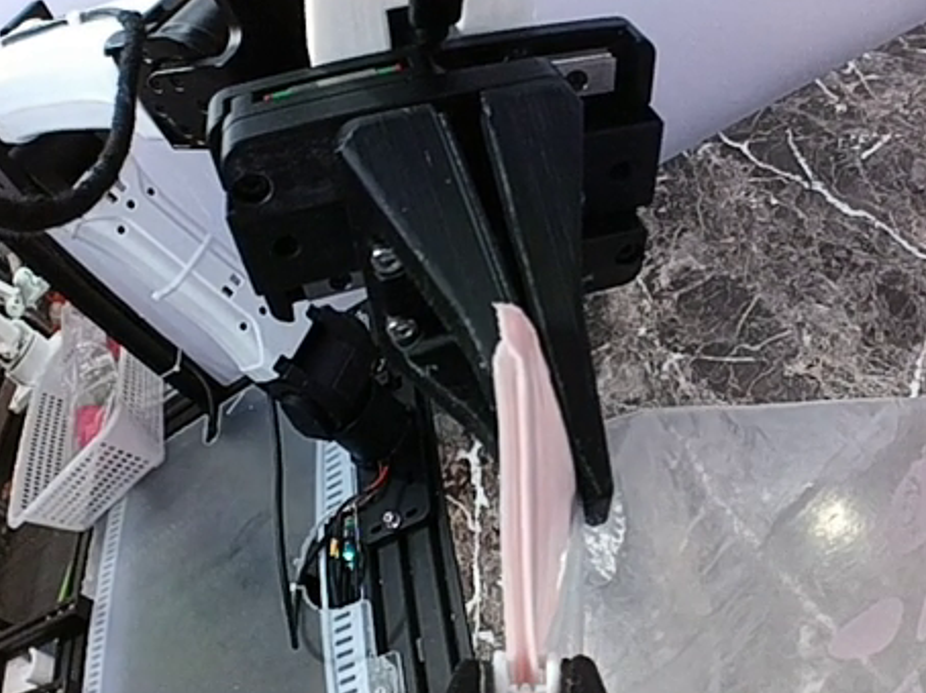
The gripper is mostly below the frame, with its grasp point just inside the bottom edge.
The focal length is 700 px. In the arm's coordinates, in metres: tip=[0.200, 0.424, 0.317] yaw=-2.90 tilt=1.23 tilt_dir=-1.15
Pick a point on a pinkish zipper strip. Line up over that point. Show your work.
Pinkish zipper strip: at (535, 496)
Going straight down, the gripper lands at: (525, 688)
Offset right in the picture ≈ 0.009 m
Offset up in the picture ≈ 0.024 m
Picture right, in the arm's axes = (cos(yaw), sin(yaw)) = (cos(-2.90), sin(-2.90)) = (-0.971, -0.239)
Picture up, in the arm's axes = (-sin(yaw), cos(yaw)) = (0.239, -0.971)
Move = offset right × picture right + offset up × picture up = 0.009 × (-0.971, -0.239) + 0.024 × (0.239, -0.971) = (-0.003, -0.025) m
Target = tip + move = (0.200, 0.424) + (-0.003, -0.025) = (0.197, 0.399) m
Length of the move = √((-0.003)² + (-0.025)²) = 0.025 m
Lined up before moving (within 0.02 m)? 0.025 ≥ 0.02, so no
